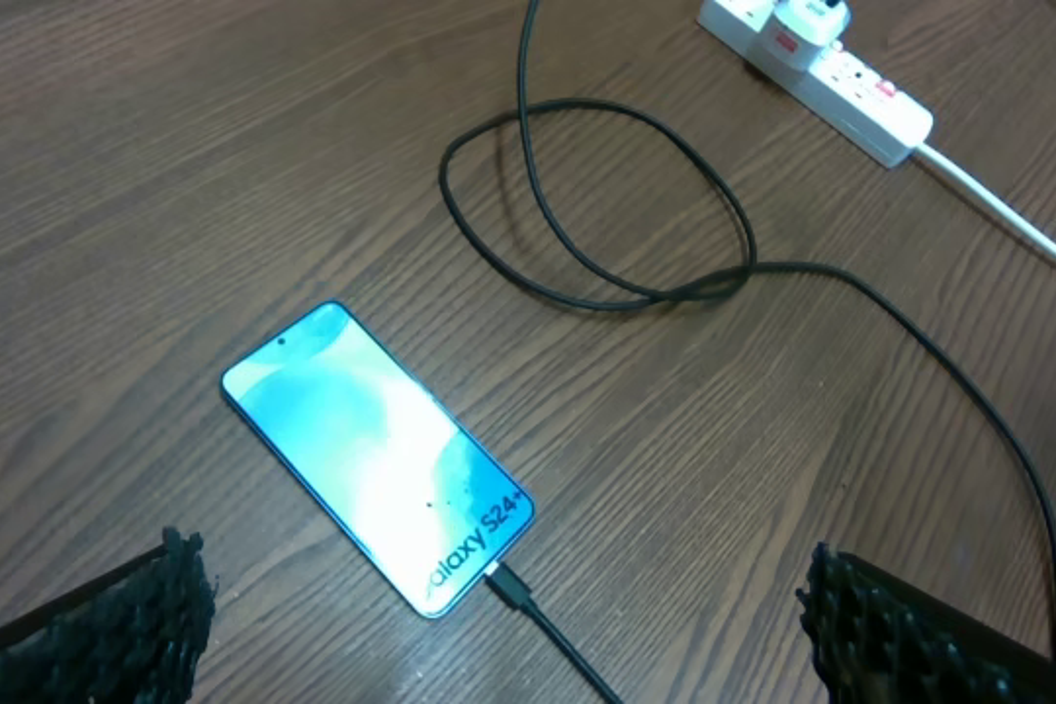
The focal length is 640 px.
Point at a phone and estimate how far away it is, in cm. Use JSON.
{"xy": [415, 489], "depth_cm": 30.6}
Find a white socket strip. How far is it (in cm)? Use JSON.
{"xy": [857, 100], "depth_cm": 49.1}
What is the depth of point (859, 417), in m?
0.39
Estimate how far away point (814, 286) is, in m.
0.43
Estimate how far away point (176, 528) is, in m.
0.29
